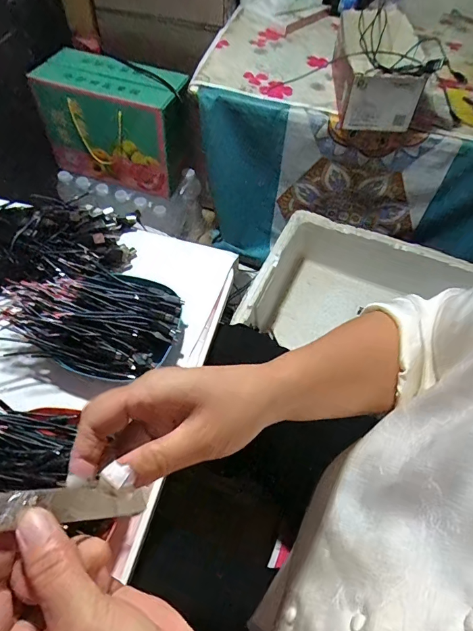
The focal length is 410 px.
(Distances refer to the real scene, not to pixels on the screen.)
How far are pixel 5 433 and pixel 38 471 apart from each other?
0.052m

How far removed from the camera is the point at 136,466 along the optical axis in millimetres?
223

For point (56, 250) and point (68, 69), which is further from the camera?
point (68, 69)

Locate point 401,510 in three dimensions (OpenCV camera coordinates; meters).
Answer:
(0.106, 0.126, 0.259)

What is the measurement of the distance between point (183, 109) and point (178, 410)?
2.871ft

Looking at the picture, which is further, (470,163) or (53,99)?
(53,99)

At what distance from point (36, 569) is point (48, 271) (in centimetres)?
37.2

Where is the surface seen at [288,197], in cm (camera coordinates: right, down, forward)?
(11.8, -26.8, 92.9)

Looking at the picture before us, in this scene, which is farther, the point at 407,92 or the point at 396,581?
the point at 407,92

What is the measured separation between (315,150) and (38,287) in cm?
59.3

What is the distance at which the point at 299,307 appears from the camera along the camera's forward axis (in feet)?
3.061

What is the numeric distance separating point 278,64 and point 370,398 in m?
0.774

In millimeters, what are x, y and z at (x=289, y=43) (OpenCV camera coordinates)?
(112, -574, 866)

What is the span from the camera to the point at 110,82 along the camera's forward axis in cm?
88.9

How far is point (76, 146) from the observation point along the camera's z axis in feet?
3.229

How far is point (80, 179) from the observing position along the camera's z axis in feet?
3.464

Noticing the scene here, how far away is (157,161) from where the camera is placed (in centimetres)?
96.4

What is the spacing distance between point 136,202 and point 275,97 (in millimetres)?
432

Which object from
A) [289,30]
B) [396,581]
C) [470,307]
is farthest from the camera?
[289,30]

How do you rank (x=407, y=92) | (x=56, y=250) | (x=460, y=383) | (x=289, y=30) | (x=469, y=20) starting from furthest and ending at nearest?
(x=469, y=20) → (x=289, y=30) → (x=407, y=92) → (x=56, y=250) → (x=460, y=383)

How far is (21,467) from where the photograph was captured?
353 millimetres

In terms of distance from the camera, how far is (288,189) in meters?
0.910

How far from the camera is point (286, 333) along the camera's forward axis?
91.1 centimetres
